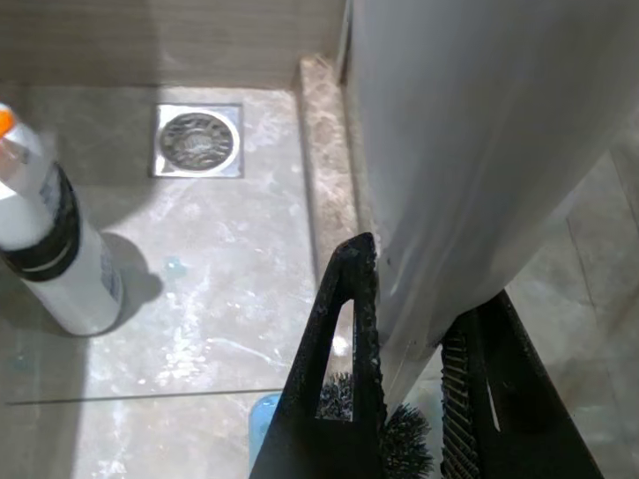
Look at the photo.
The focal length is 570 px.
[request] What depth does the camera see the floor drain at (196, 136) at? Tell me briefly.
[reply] The estimated depth of the floor drain at (196, 136) from the camera is 0.636 meters.
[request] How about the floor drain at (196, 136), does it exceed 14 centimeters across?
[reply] No.
